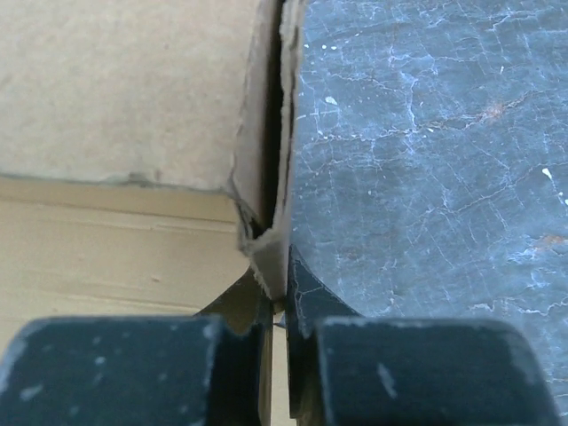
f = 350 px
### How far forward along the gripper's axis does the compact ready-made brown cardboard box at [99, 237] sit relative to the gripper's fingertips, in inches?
Approx. 2.0 in.

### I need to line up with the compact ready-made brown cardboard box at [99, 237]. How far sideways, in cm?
I'd say 11.9 cm left.

